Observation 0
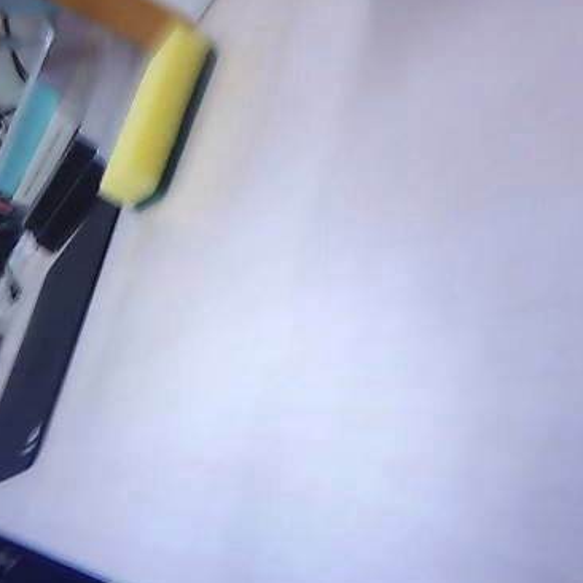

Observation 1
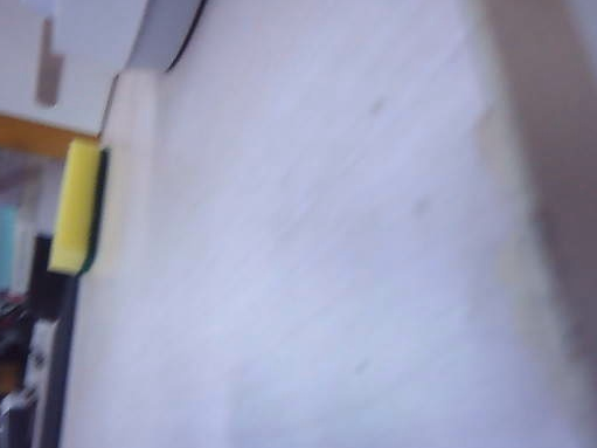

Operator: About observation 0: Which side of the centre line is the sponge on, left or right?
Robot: Left.
